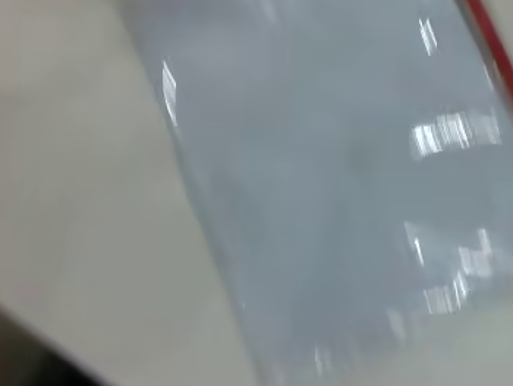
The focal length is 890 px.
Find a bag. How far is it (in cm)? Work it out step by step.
Position in the image: (342, 137)
Edges: (191, 202), (505, 49)
Size in the image = √((505 - 191)² + (202 - 49)²) = 349 px
Real size ≈ 22.4 cm
Distance = focal length · real size / size in the image = 890 · 22.4 / 349 = 57.1 cm
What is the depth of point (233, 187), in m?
0.577
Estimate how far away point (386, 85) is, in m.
0.571
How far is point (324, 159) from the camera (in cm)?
56.9
